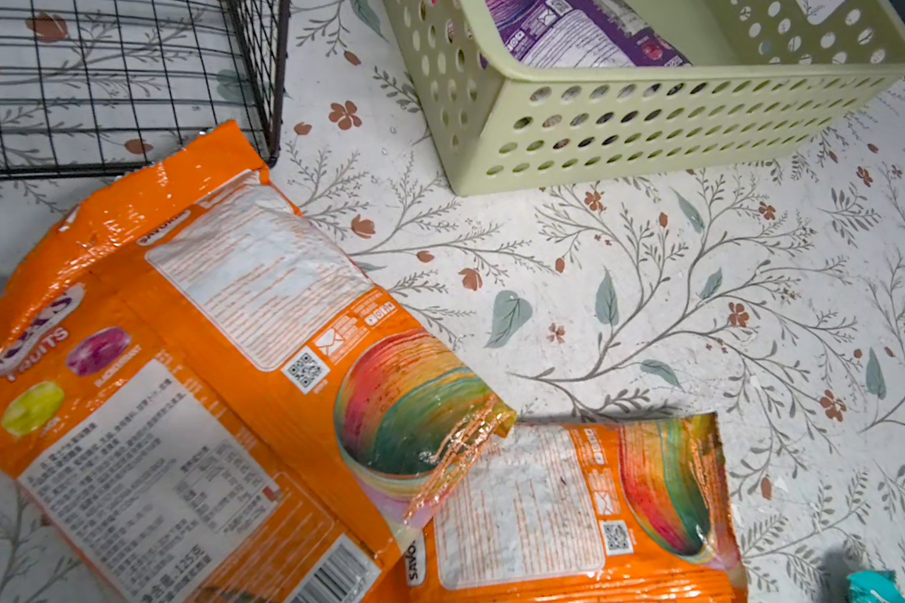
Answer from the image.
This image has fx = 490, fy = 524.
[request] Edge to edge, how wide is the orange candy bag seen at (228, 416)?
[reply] 15.0 cm.
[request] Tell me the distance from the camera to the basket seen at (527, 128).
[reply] 21.3 cm.
